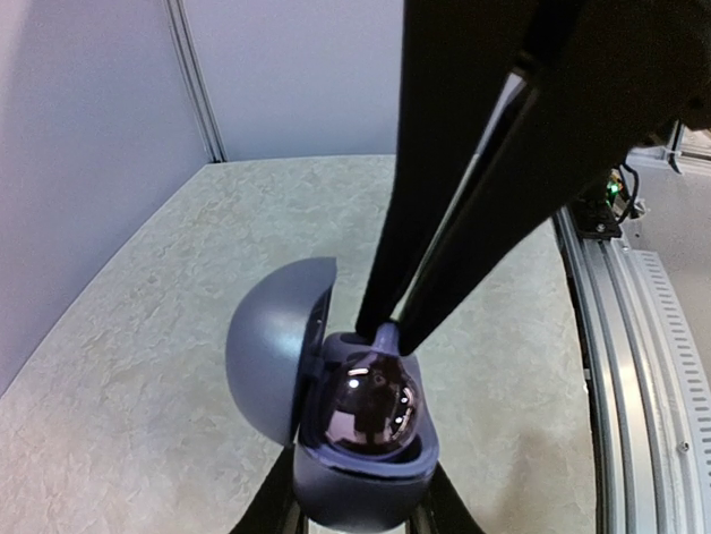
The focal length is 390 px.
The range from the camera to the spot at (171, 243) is 589 mm.
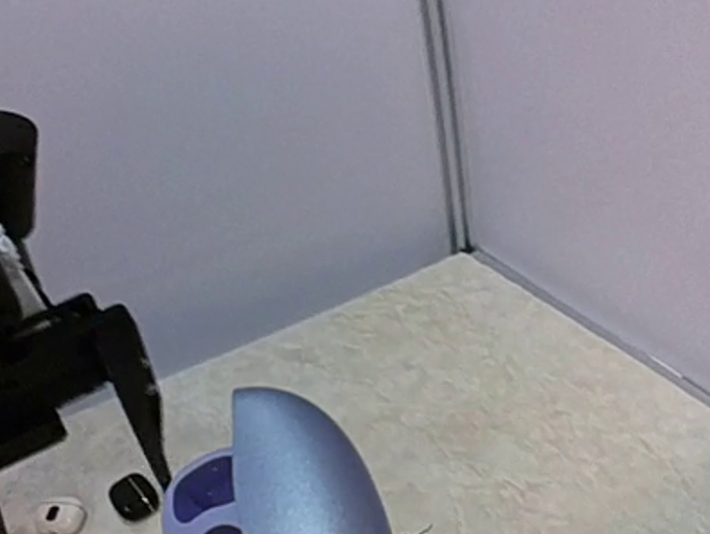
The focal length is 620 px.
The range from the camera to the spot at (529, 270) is 813 mm.
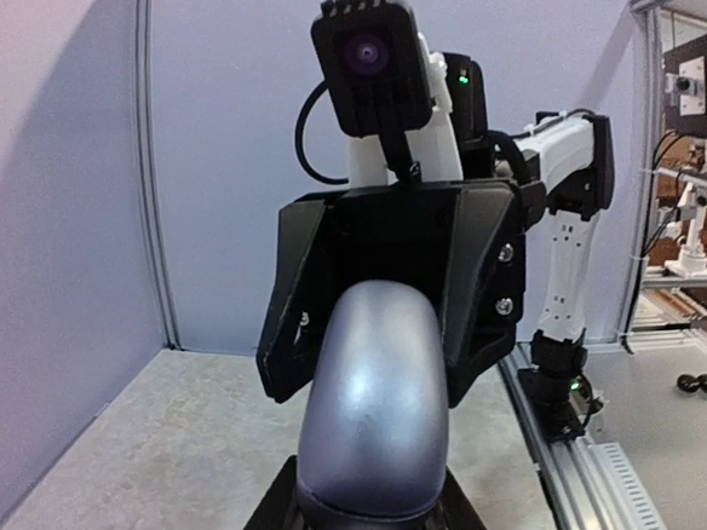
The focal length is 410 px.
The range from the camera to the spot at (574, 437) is 525 mm.
